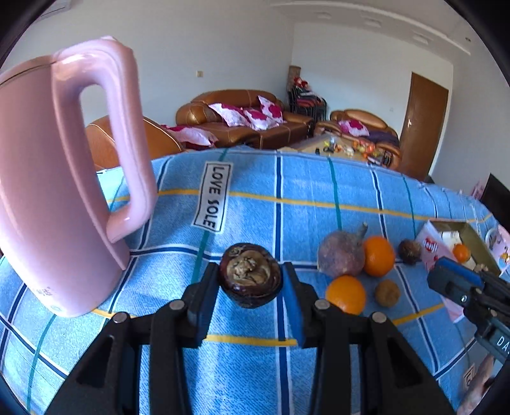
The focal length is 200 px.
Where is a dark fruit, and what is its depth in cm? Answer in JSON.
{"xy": [250, 277], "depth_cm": 10.2}
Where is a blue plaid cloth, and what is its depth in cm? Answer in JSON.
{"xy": [286, 200], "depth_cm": 23.1}
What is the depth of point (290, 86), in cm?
330.7
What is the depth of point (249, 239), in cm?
20.5
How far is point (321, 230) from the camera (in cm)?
21.7
